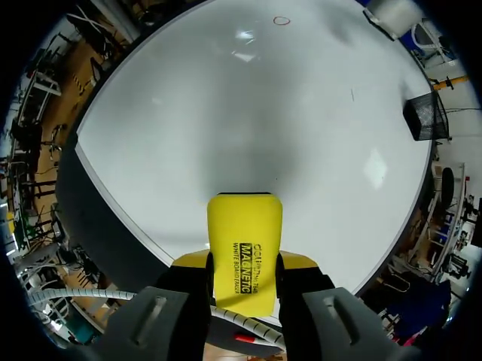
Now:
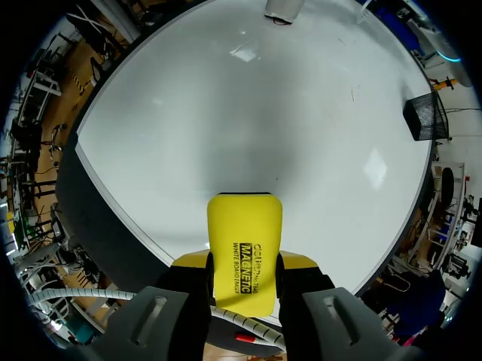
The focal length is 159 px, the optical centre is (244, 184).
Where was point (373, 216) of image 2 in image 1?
[372, 217]
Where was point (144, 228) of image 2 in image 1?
[144, 228]
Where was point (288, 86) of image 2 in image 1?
[287, 87]
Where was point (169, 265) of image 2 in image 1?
[168, 265]
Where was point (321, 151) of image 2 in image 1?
[321, 152]
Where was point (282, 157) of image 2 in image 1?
[282, 158]
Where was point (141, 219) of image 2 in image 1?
[141, 219]
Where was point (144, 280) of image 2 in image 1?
[144, 280]
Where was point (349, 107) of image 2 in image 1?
[349, 108]
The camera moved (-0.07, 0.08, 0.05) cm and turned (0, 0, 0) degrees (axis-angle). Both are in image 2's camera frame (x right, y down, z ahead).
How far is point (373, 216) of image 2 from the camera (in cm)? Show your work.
Match in image 1: (372, 217)
Lens distortion: too large to triangulate
Depth by eye ≈ 18.2 cm
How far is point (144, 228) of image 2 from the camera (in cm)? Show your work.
Match in image 1: (144, 228)
Lens distortion: too large to triangulate
Depth by eye ≈ 16.8 cm
